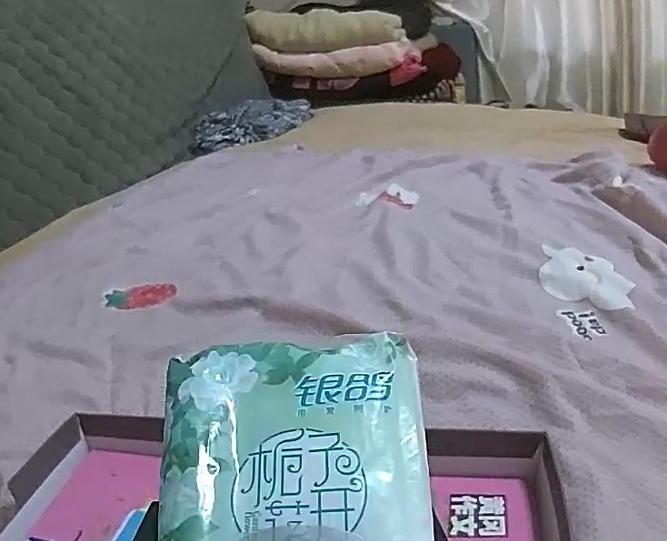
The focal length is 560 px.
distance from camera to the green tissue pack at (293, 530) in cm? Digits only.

8.6

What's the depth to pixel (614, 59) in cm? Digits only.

229.3

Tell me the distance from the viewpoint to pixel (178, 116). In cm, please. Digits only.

129.5

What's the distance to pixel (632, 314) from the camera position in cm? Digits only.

42.1

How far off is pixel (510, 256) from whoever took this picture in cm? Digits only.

53.9

